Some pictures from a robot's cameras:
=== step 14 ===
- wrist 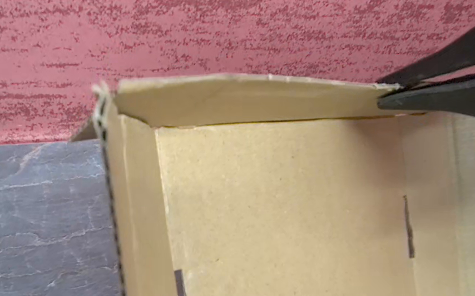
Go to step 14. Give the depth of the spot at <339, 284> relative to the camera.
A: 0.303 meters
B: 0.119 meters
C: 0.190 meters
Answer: C: 0.190 meters
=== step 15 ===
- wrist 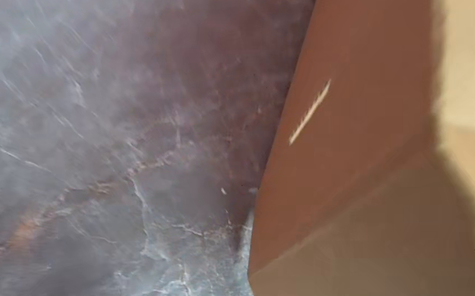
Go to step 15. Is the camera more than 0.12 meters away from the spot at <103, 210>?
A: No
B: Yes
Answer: B: Yes
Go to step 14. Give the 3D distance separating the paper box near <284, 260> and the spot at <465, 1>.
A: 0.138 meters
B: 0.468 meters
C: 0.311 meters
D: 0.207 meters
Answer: B: 0.468 meters
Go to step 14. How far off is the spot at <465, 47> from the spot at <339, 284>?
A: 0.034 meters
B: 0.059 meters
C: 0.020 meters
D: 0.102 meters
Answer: D: 0.102 meters
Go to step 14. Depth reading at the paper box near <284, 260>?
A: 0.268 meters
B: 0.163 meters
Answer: B: 0.163 meters
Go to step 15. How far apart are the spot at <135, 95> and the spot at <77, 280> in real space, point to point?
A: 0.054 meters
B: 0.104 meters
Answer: B: 0.104 meters
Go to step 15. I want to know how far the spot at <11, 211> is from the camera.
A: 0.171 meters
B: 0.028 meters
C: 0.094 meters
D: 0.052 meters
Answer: A: 0.171 meters
